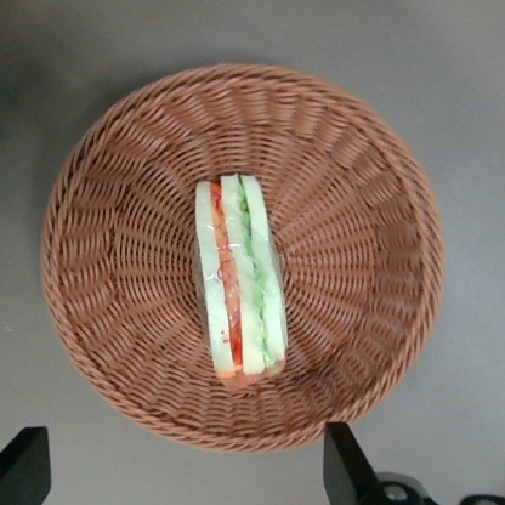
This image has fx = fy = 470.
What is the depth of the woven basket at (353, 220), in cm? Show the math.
Actual size ≈ 28.8 cm
Edge pixels: (43, 258), (442, 258)
Size in the image = 442 - 43 = 399 px
Depth = focal length * actual size / size in the image = 470 * 28.8 / 399 = 33.9 cm
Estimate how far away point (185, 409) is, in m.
0.39
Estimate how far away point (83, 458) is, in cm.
44.7
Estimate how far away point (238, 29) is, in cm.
35.1
